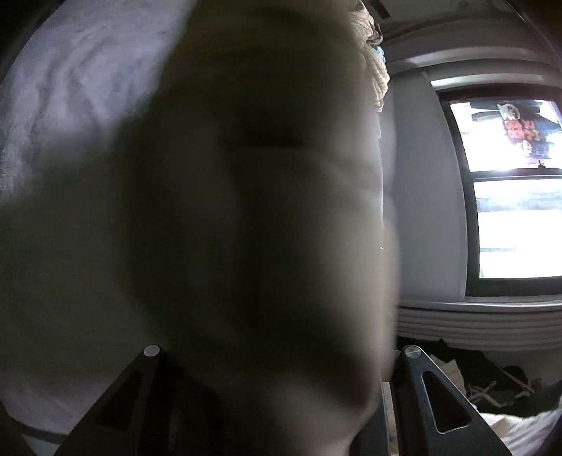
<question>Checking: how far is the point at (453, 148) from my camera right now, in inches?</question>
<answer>33.2 in</answer>
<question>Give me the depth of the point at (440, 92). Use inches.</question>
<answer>35.0 in</answer>
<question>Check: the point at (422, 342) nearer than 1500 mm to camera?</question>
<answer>yes</answer>
